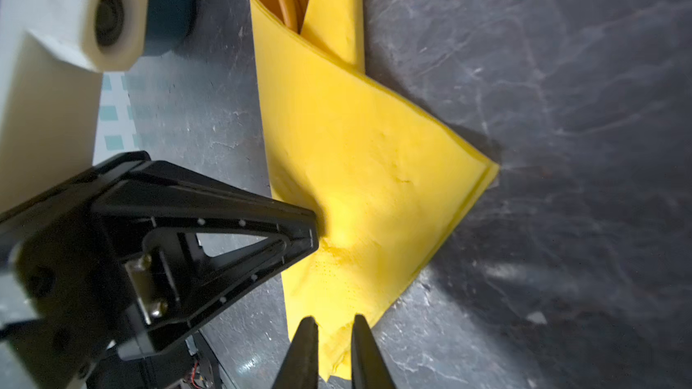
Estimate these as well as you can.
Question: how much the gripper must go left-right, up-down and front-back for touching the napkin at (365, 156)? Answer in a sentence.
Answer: The hand-frame displacement from the fingertips to the napkin at (365, 156) is 1.3 centimeters to the right, 4.7 centimeters up and 3.6 centimeters forward.

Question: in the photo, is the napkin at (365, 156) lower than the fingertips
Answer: No.

